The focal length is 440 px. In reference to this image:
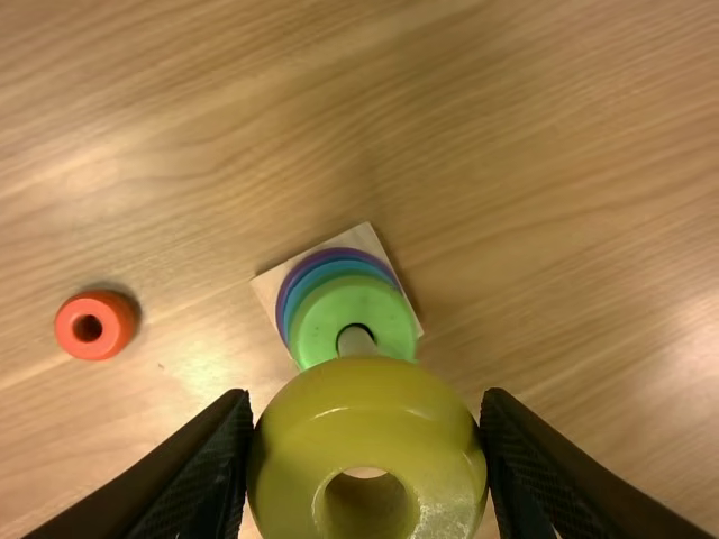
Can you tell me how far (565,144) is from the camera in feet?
1.020

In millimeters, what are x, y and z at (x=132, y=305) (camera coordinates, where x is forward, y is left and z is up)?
(281, 149, -25)

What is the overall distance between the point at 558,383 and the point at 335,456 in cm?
29.0

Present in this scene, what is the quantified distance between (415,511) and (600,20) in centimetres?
35.2

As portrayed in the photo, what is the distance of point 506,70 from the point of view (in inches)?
11.86

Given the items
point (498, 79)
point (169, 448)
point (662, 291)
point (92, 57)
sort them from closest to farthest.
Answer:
1. point (169, 448)
2. point (92, 57)
3. point (498, 79)
4. point (662, 291)

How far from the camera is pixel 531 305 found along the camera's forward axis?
1.038 feet

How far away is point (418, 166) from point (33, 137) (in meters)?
0.242

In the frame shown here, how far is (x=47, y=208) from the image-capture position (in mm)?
270

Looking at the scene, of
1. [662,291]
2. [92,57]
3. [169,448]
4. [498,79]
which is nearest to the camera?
[169,448]

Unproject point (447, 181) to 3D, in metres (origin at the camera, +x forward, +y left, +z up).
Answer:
(0.302, -0.058, 0.059)

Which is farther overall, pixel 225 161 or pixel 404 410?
pixel 225 161

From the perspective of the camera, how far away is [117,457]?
0.287 m

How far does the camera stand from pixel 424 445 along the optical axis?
0.079 meters

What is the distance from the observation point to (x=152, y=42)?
10.66 inches

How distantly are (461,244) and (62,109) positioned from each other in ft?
0.881

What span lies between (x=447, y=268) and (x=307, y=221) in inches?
4.01

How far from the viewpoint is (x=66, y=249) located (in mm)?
274

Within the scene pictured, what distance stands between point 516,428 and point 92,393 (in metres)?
0.296

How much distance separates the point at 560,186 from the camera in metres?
0.313

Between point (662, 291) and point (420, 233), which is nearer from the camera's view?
point (420, 233)

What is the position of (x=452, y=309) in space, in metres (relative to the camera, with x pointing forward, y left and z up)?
(0.309, -0.062, -0.029)

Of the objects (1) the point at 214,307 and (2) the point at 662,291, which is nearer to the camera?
(1) the point at 214,307
